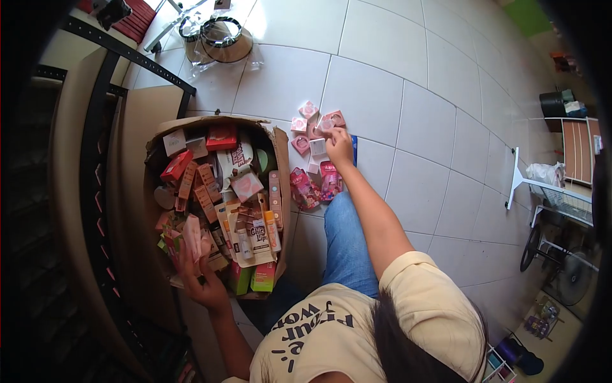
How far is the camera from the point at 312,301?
312 millimetres

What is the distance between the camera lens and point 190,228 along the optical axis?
285mm

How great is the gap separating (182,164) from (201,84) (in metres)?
0.49

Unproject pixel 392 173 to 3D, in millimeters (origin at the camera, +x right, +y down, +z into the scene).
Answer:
(313, -92, 669)

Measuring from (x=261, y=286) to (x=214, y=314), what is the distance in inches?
4.65

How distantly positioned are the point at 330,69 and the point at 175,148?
0.57 m

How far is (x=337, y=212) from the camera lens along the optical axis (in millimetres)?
566

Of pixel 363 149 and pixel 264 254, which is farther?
pixel 363 149

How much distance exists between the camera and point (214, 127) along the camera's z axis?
343 mm

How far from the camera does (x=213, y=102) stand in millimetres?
591

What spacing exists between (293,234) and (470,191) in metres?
0.84

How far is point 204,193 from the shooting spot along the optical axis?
34.2 cm

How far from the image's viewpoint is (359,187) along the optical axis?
445 mm

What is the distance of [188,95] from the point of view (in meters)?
0.55

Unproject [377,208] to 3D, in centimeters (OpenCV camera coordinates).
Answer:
(14.6, 2.0, 38.8)

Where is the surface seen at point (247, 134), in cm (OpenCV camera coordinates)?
(-12.3, -13.0, 37.6)

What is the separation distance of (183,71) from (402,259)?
91.2 centimetres

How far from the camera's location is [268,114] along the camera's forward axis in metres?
0.61

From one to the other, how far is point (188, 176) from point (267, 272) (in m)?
0.24

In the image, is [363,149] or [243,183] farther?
[363,149]
